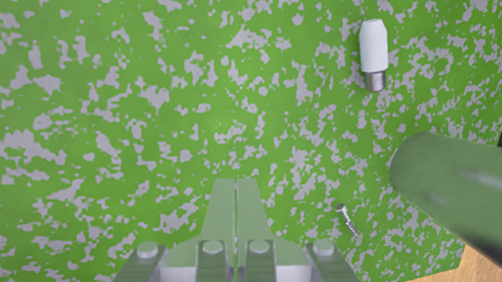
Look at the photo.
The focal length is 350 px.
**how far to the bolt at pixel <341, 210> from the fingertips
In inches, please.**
I estimate 5.4 inches.

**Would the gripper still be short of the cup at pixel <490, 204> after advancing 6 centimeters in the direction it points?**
No

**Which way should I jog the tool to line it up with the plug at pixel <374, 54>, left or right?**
My answer: right.

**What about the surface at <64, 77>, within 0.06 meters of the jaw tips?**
No

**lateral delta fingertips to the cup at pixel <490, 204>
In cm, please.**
Best guess: 13.4 centimeters to the right.

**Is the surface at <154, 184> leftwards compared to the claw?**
Yes

